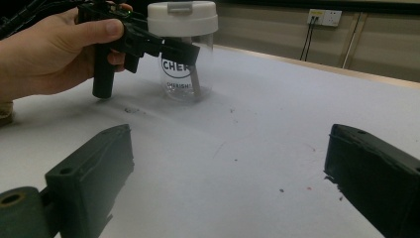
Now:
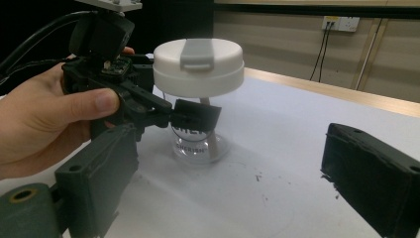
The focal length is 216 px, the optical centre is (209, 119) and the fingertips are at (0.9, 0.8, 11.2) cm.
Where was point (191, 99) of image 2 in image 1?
[176, 39]
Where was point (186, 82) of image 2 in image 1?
[172, 24]
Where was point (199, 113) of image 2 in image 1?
[182, 47]
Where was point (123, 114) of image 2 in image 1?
[125, 39]
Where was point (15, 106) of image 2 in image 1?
[42, 29]
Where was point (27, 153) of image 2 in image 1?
[50, 69]
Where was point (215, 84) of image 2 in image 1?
[193, 26]
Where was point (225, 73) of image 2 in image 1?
[201, 17]
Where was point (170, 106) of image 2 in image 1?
[161, 40]
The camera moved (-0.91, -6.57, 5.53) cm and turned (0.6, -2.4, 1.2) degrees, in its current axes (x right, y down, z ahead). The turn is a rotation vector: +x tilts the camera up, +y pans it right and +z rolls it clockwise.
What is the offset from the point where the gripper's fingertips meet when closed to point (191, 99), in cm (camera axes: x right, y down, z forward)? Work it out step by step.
Match in image 1: (176, 39)
Lens distortion: small
Without the rotation = (176, 39) rotated by (-0.6, 2.4, -1.2) degrees = (184, 43)
Shift in y = 43 - 99 = -56 px
Pixels from centre = 43 - 119 = -76 px
Depth = (focal length · move down - pixels from centre · move ahead) / shift = (216 · (-6.57) - (-76) · 5.53) / (-56) = (-1419.12 - (-420.28)) / (-56) = -998.84 / (-56) = 17.8 cm
Right of the camera = (x - centre x) · depth / focal length = (191 - 209) · 17.8 / 216 = -1.5 cm
Down from the camera = (y - centre y) · depth / focal length = (99 - 119) · 17.8 / 216 = -1.6 cm
From the fingertips = (right, down, depth) - fingertips = (-1.5, -1.6, 17.8) - (0.9, 0.8, 11.2) = (-2.4, -2.4, 6.6) cm
Between the fingers? no
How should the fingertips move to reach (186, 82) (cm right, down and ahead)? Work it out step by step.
Match in image 1: (172, 24)
Lens distortion: small
Without the rotation = (172, 24) rotated by (-0.6, 2.4, -1.2) degrees = (179, 28)
Shift in y = 28 - 82 = -54 px
Pixels from centre = 28 - 119 = -91 px
Depth = (focal length · move down - pixels from centre · move ahead) / shift = (216 · (-6.57) - (-91) · 5.53) / (-54) = (-1419.12 - (-503.23)) / (-54) = -915.89 / (-54) = 17.0 cm
Right of the camera = (x - centre x) · depth / focal length = (186 - 209) · 17.0 / 216 = -1.8 cm
Down from the camera = (y - centre y) · depth / focal length = (82 - 119) · 17.0 / 216 = -2.9 cm
From the fingertips = (right, down, depth) - fingertips = (-1.8, -2.9, 17.0) - (0.9, 0.8, 11.2) = (-2.7, -3.7, 5.8) cm
Between the fingers? no
